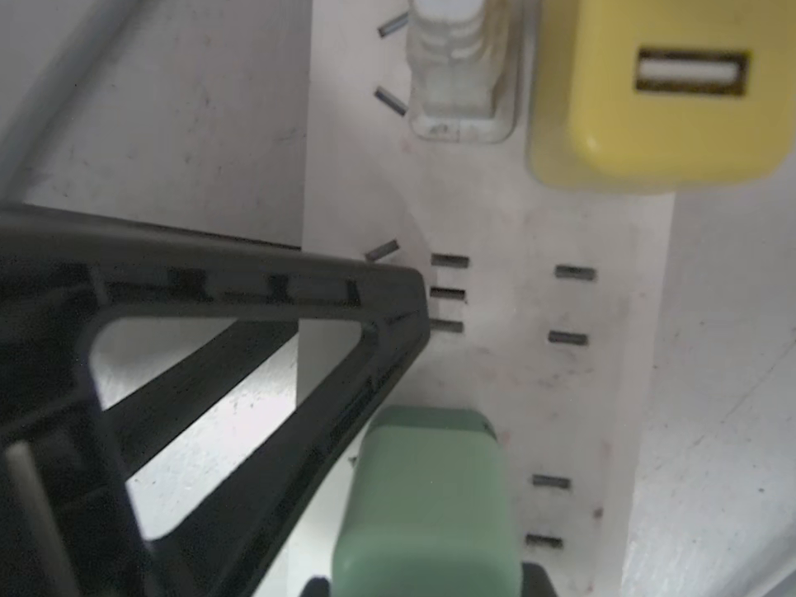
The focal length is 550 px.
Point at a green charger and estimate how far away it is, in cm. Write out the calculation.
Pixel: (429, 549)
Opposite edges: (333, 576), (521, 579)
Size in pixels = √((521 - 333)² + (579 - 576)²) = 188 px
True size ≈ 2.4 cm
Distance from the camera = focal length · true size / size in pixels = 550 · 2.4 / 188 = 7.0 cm
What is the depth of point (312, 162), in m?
0.109
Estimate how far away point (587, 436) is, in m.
0.105
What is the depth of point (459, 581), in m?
0.071
